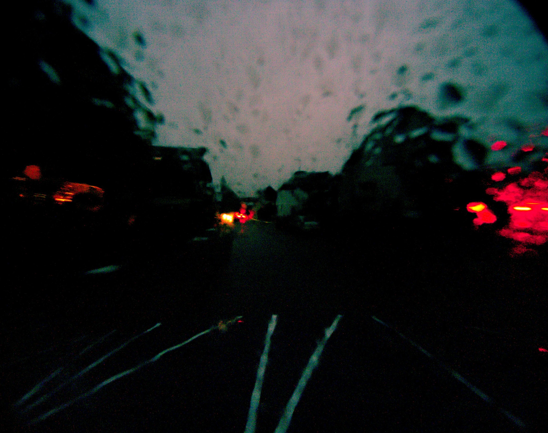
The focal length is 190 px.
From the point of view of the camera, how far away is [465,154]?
947cm

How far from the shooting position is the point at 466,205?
9.33m

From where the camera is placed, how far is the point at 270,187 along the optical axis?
2415 inches

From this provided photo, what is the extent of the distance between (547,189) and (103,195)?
34607mm

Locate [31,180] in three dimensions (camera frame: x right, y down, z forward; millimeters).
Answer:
(-9066, -1419, 7166)

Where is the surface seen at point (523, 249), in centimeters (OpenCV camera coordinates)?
(854, 105, 662)

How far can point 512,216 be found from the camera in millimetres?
14326

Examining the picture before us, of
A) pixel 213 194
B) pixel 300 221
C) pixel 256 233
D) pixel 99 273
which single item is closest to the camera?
pixel 99 273

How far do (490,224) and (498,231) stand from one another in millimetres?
576

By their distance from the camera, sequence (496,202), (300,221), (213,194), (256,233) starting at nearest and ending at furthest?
(300,221), (256,233), (496,202), (213,194)

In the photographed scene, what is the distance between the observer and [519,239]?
25.7ft

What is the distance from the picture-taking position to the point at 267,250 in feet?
29.9

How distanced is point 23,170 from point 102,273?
5.55 metres

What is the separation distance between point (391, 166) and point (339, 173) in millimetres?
3690

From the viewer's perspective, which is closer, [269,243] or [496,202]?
[269,243]

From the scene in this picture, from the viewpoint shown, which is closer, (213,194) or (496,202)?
(496,202)

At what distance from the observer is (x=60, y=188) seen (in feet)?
27.6

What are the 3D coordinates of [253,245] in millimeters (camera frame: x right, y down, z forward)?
(-1189, 1500, 10607)

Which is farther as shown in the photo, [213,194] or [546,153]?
[213,194]

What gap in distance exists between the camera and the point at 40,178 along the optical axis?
24.1ft

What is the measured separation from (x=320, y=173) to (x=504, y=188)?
27063mm

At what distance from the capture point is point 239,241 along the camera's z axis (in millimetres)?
12761

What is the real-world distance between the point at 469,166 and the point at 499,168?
3348cm
